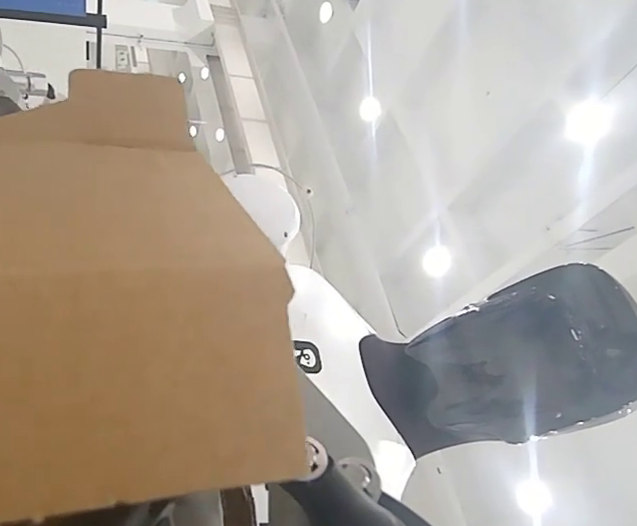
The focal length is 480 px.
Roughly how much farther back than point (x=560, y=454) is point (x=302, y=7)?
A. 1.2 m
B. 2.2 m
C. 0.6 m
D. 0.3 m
B.
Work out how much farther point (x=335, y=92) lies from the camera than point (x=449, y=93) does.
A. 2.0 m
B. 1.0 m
B.
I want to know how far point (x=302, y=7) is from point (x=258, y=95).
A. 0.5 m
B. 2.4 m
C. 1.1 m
C.
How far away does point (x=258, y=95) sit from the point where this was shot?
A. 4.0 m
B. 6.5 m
B.
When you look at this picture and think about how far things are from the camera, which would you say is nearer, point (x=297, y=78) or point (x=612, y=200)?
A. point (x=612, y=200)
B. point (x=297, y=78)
A.
